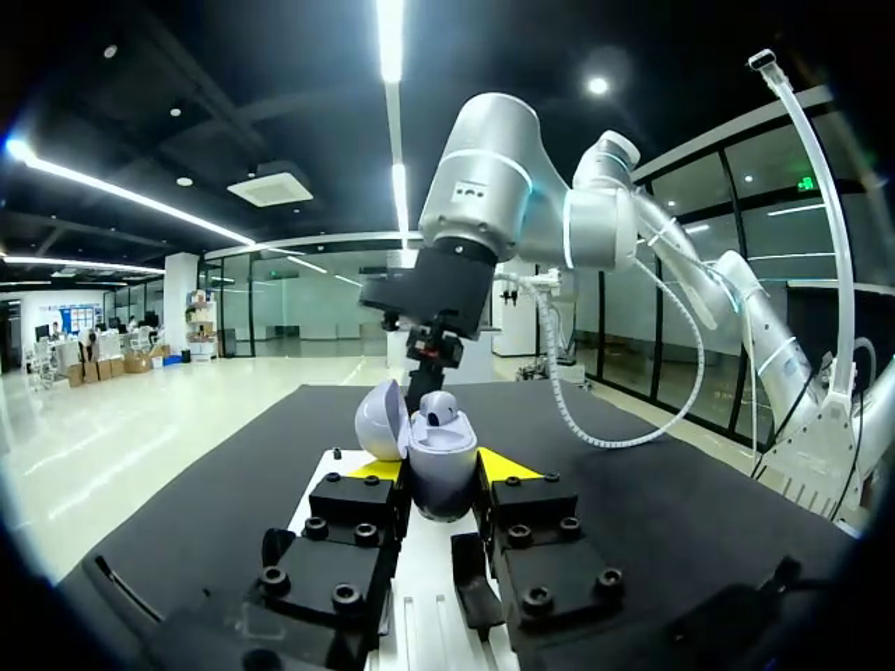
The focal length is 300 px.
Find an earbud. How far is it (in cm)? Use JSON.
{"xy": [439, 404], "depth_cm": 12.6}
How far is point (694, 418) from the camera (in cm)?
169.1
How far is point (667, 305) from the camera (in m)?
2.299
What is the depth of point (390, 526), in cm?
8.1
